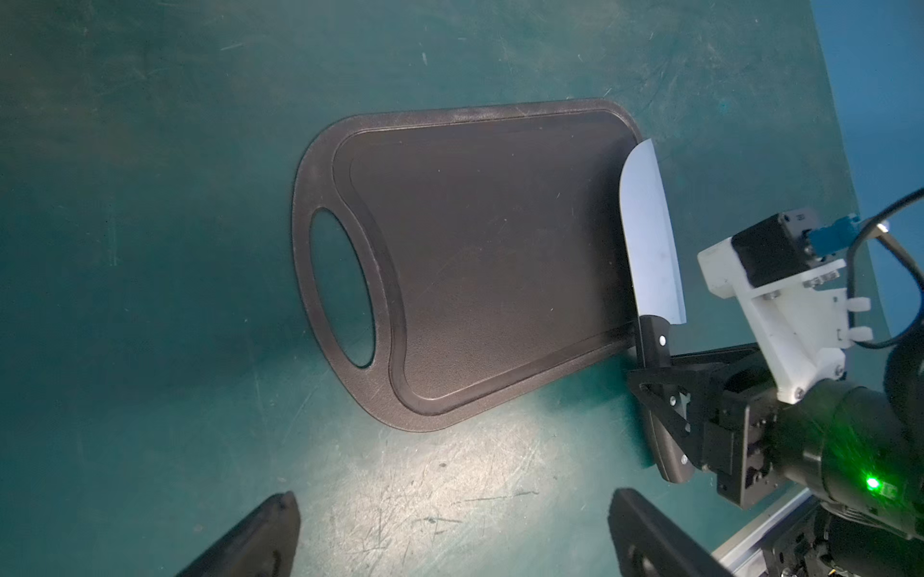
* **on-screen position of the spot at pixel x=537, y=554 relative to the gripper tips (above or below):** Below.
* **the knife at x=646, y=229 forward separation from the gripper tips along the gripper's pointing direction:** 21cm.
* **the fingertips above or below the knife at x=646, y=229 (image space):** Below.
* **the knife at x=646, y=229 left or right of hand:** Right.
